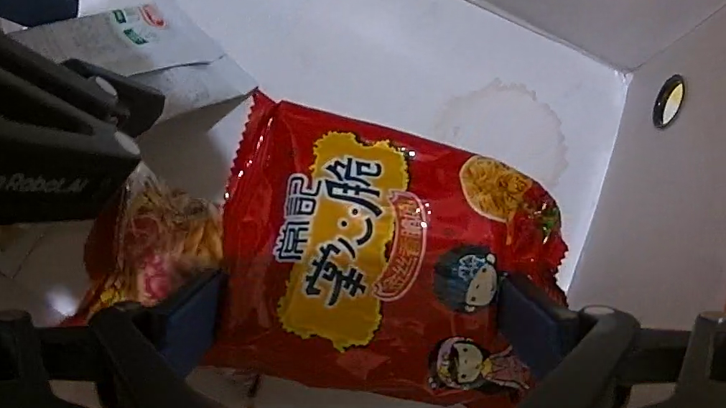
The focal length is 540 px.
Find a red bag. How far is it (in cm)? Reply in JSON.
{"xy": [367, 241], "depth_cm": 13.5}
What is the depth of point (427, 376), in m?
0.126
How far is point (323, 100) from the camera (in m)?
0.227
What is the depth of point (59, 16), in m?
0.168
